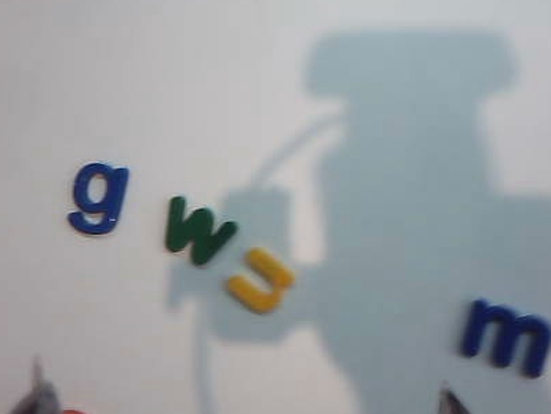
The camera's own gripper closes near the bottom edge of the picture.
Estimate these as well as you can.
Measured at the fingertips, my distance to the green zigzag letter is 187 mm.
